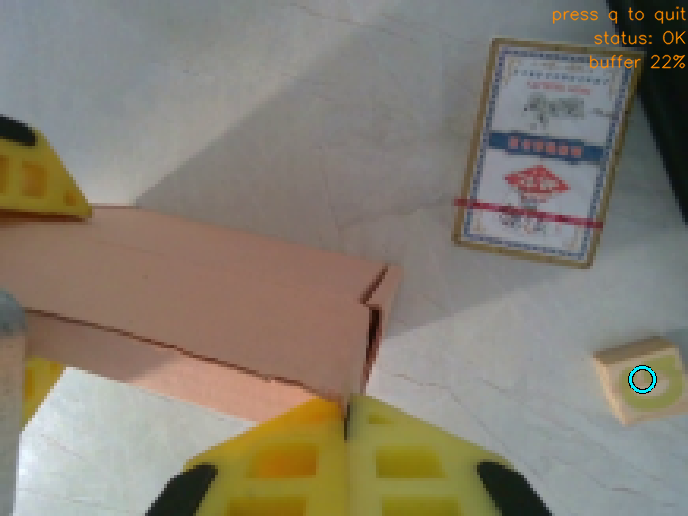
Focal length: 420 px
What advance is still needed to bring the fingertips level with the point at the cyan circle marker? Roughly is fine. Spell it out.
seven centimetres
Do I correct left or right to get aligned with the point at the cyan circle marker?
right
